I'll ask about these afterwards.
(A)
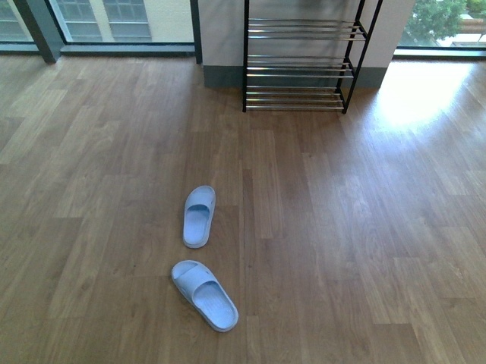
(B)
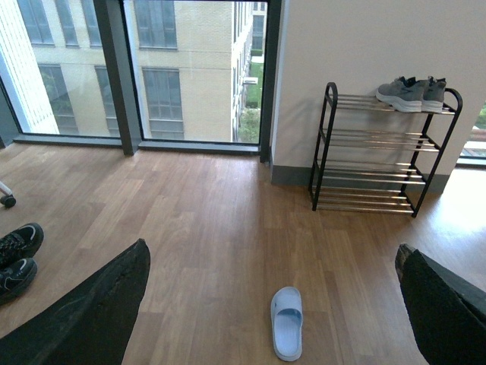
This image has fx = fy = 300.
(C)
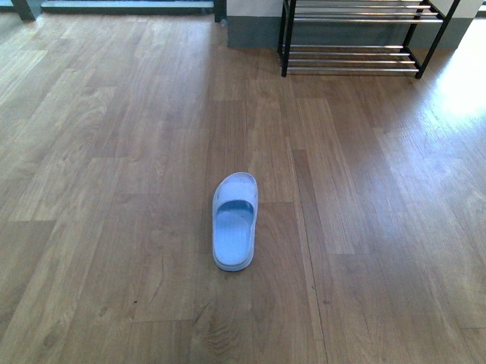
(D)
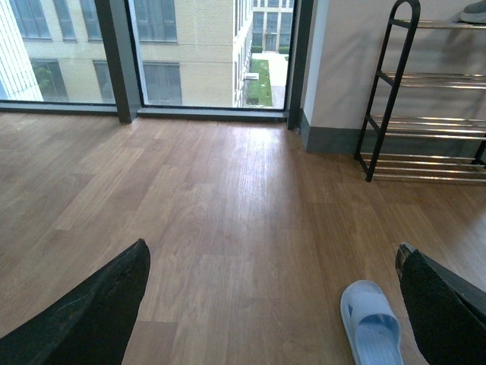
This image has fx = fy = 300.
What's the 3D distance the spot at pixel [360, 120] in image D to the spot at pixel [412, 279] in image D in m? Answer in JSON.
{"value_m": 1.24}
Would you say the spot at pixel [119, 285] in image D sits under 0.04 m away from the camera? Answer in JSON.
{"value": false}
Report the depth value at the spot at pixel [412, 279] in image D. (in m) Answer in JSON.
{"value_m": 0.09}
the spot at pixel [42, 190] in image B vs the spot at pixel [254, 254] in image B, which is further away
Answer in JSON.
{"value": "spot at pixel [42, 190] in image B"}
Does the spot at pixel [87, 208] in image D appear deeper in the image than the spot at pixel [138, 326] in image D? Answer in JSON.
{"value": true}
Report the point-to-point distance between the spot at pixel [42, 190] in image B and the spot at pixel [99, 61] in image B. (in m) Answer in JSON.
{"value_m": 0.79}
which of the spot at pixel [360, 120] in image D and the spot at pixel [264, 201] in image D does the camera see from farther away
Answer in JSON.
{"value": "spot at pixel [360, 120] in image D"}
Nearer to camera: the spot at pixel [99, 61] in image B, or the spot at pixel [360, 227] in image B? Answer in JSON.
{"value": "spot at pixel [360, 227] in image B"}
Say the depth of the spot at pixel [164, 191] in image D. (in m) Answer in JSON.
{"value_m": 1.03}
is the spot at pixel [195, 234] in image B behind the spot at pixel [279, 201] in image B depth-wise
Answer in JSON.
{"value": false}
